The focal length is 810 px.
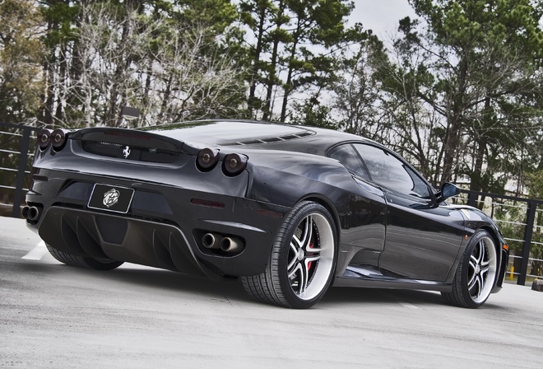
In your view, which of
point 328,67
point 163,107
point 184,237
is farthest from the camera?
point 328,67

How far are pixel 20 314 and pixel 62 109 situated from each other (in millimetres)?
38391

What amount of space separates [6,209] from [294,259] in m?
31.1

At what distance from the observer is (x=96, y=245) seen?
16.5ft

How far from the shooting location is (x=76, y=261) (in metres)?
5.78

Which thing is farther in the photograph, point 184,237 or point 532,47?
point 532,47

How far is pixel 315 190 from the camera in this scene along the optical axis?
4.87 metres

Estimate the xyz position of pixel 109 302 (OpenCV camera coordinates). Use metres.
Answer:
(-0.85, 0.62, 4.27)

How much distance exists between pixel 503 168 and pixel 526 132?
2129 mm

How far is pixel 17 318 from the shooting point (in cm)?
353

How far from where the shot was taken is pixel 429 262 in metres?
6.15

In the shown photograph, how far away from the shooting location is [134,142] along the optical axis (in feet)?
15.8

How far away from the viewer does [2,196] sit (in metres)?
36.3

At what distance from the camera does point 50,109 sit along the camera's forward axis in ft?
135

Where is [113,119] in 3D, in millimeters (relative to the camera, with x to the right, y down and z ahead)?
(-7379, -3047, 37938)

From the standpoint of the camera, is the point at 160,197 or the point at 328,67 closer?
the point at 160,197

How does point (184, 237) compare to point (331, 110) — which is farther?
point (331, 110)

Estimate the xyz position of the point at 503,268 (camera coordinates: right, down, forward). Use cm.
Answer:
(203, 74, 712)

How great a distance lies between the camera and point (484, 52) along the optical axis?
131 feet

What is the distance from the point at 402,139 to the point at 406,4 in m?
7.38

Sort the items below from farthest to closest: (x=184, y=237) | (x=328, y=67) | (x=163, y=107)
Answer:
1. (x=328, y=67)
2. (x=163, y=107)
3. (x=184, y=237)

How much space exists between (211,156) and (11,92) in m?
37.7

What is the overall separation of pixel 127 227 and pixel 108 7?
35199 millimetres
